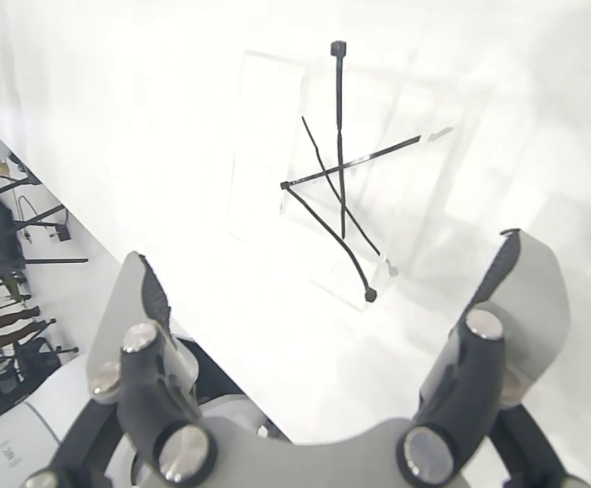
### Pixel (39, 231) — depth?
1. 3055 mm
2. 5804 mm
1. 3055 mm

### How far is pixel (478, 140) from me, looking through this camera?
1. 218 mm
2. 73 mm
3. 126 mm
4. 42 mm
3. 126 mm

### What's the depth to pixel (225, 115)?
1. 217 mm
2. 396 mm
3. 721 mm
1. 217 mm

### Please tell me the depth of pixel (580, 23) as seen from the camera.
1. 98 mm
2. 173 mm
1. 98 mm

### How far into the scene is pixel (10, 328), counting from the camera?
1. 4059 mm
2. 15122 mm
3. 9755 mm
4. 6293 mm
1. 4059 mm

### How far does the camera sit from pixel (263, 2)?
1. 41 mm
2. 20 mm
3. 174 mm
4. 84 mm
3. 174 mm

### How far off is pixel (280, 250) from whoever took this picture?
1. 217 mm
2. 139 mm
1. 217 mm

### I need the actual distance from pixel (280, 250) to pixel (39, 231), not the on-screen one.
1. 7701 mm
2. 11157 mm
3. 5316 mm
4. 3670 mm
4. 3670 mm

